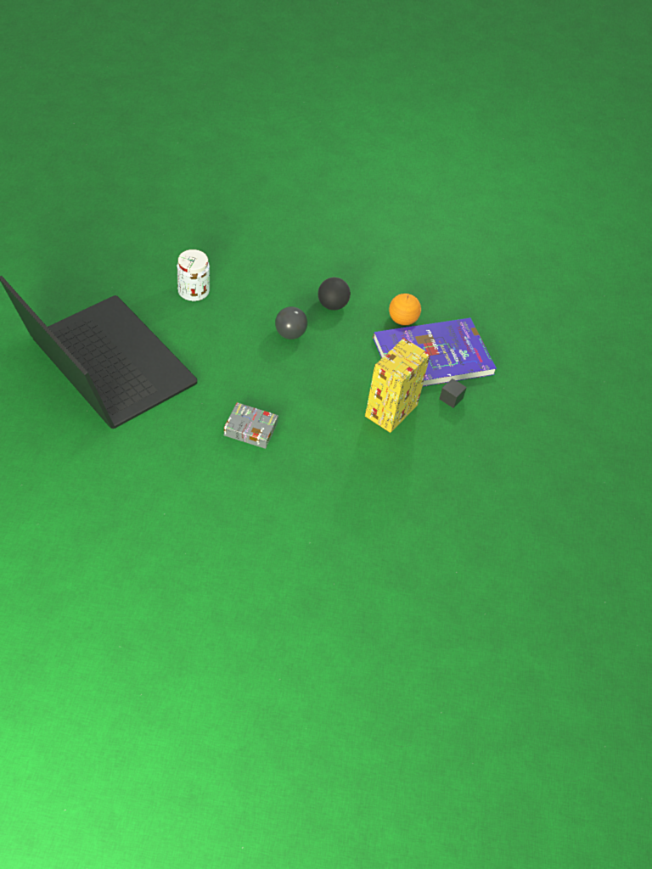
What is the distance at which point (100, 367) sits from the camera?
2063 millimetres

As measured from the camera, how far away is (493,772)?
162.0 centimetres

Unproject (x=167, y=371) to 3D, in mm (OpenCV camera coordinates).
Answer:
(-332, -133, 2074)

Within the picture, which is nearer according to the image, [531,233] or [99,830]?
[99,830]

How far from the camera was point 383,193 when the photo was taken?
99.32 inches

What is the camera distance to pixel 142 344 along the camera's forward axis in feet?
6.939

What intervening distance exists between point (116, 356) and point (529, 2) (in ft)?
6.541

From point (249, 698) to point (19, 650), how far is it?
39.8 cm

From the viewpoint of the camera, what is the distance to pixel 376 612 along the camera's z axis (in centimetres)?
178.3

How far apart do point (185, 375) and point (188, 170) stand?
2.300 feet

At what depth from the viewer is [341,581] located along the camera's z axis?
5.954 ft

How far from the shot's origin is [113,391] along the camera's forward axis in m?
2.027

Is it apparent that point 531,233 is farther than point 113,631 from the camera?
Yes

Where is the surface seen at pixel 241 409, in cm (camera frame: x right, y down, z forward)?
(-17.2, -5.1, 200.9)

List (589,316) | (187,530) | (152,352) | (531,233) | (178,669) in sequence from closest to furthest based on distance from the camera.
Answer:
(178,669)
(187,530)
(152,352)
(589,316)
(531,233)

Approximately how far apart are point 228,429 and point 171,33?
1.504m

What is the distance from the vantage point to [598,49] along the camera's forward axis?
3055 millimetres
